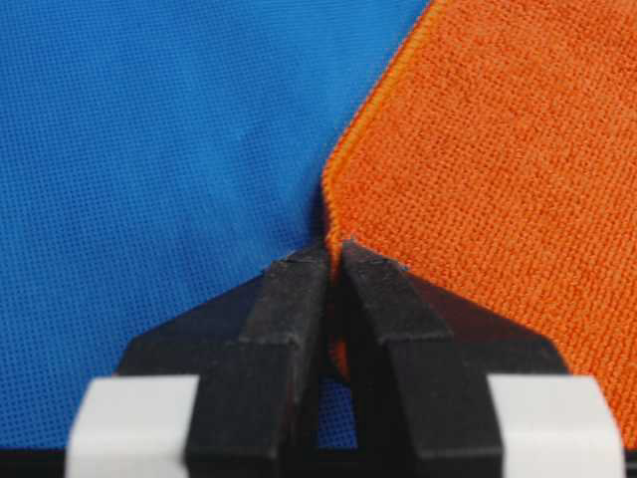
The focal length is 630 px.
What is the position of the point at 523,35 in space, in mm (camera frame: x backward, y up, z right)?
(-186, 59, 64)

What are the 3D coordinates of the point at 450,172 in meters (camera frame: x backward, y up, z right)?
(-0.176, 0.017, 0.040)

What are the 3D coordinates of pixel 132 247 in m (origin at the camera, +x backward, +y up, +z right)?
(-0.157, -0.003, -0.043)

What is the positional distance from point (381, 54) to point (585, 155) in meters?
0.065

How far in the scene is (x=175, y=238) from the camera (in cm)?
15.9

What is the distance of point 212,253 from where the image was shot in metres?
0.158

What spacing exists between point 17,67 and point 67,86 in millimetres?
15

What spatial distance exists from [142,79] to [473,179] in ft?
0.313

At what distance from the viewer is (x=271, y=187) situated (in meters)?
0.165

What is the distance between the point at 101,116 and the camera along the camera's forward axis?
17.0cm

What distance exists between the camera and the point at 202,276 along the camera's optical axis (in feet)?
0.512

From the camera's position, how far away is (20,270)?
152mm

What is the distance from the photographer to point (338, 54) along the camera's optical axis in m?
0.181

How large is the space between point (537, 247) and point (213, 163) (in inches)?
3.57

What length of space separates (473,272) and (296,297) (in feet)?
0.273

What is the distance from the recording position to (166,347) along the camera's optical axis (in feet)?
0.256

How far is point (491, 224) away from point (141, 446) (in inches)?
5.17

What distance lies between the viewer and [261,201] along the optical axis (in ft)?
0.537
